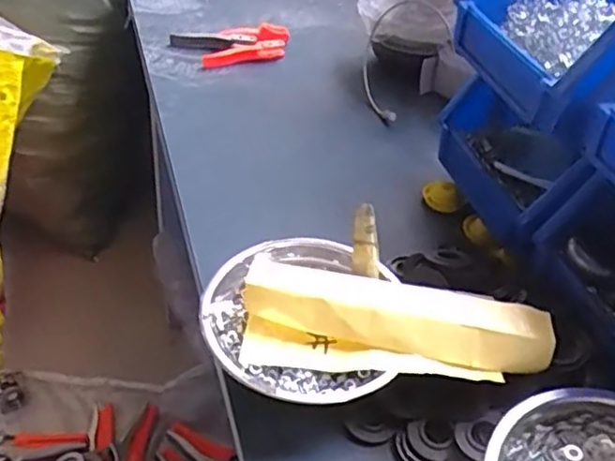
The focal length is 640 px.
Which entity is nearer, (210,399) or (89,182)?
(210,399)

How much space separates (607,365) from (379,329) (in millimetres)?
177

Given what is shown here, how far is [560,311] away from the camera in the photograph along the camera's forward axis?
20.53 inches

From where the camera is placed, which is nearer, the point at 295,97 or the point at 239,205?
the point at 239,205

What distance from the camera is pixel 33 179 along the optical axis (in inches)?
48.54

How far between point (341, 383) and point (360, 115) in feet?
1.45

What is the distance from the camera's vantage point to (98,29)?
110.3 cm

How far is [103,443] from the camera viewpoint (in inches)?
40.76

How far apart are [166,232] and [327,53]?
1.270 feet

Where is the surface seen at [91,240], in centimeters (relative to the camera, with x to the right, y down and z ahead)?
(-45.0, 2.1, 132.9)

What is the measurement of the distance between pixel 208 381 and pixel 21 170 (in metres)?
0.54

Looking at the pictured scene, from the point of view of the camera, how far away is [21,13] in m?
1.04

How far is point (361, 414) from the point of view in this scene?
497 millimetres

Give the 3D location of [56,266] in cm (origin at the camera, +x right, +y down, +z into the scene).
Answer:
(-51.3, 7.4, 130.4)

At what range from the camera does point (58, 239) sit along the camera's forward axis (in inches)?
51.44

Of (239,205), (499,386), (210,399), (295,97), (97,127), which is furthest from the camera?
(97,127)

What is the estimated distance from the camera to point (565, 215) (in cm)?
56.2

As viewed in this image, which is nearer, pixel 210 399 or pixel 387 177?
pixel 387 177

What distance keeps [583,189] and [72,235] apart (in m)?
1.05

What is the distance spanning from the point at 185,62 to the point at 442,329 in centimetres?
59.0

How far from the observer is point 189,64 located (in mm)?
895

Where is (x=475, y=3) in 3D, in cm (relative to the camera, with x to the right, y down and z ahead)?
(16.0, -21.5, 60.4)

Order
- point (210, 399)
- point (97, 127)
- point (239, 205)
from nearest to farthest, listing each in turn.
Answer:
point (239, 205) < point (210, 399) < point (97, 127)
